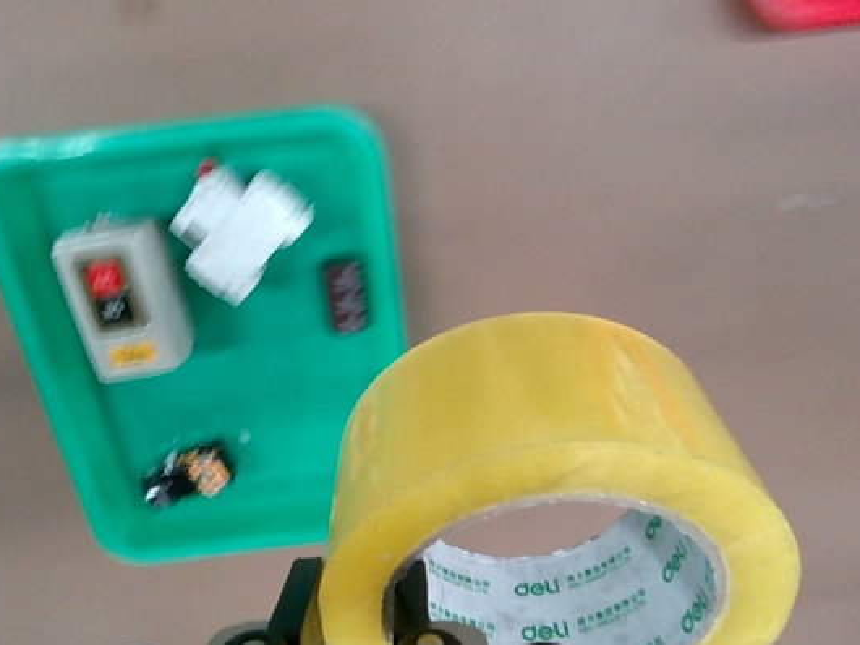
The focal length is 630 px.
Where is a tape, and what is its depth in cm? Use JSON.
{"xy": [535, 407], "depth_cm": 12.1}
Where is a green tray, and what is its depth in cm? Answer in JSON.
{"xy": [269, 383], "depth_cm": 48.6}
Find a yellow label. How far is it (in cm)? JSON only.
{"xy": [140, 354], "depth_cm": 41.7}
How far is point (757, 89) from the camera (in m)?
0.416
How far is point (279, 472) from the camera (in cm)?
52.0
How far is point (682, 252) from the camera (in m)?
0.461
